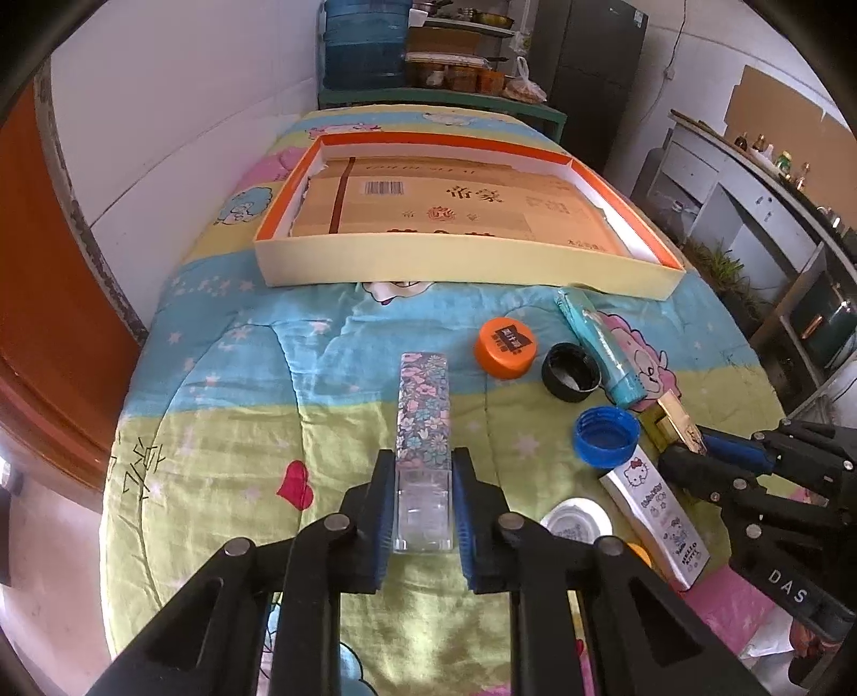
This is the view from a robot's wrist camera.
Q1. How wide must the gripper open to fit around the floral case? Reply in plain English.
A1. In reality, the floral case is 19 mm wide.

Q2. How far does the floral case lie from the point of view of this shot? Reply in plain English.
A2. The image puts the floral case at a depth of 122 mm.

